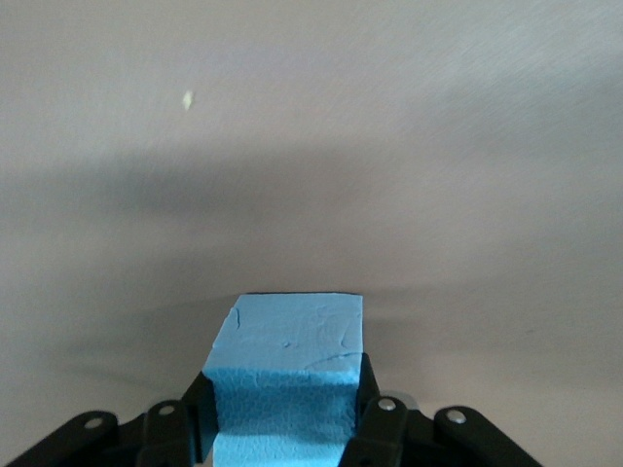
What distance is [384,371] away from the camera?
19.3cm

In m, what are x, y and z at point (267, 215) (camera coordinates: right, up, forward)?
(-0.022, 0.009, 0.177)

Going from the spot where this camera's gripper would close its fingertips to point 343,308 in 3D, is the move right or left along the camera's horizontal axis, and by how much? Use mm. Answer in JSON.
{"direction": "right", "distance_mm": 24}

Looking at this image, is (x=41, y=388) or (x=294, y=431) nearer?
(x=294, y=431)

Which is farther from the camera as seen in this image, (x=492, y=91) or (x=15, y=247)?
(x=15, y=247)

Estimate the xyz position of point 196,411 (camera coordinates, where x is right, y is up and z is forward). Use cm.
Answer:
(-3.7, -5.6, 11.8)

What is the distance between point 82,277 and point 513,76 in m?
0.223

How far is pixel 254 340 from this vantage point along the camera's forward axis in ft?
0.491

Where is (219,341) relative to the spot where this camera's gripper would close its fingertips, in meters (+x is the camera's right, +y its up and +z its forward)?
(-0.026, 0.017, -0.015)

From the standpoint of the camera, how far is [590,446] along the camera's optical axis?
0.192 meters

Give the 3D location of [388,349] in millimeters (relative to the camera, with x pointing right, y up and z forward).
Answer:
(38, -58, 189)

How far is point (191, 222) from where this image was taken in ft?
0.596

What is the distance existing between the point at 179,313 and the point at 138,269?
0.031 metres

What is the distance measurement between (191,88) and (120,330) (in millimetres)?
133

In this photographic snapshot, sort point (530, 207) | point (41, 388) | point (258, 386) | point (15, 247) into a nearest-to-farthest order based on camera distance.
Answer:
point (258, 386), point (530, 207), point (15, 247), point (41, 388)

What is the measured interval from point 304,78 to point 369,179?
0.051 metres

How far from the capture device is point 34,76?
169 millimetres

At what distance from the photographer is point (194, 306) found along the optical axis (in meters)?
0.195

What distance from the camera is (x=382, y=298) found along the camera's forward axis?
0.182m

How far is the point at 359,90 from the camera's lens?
157 mm

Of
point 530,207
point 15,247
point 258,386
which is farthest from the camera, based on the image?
point 15,247

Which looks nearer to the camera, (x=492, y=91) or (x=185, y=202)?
(x=492, y=91)

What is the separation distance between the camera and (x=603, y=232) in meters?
0.162

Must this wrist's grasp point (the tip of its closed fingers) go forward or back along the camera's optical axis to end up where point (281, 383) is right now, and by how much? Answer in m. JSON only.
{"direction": "back", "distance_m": 0.031}

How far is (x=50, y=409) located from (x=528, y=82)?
0.993 feet

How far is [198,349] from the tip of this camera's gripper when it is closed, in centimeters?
6.4

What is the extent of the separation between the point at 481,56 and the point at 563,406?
17.2 cm
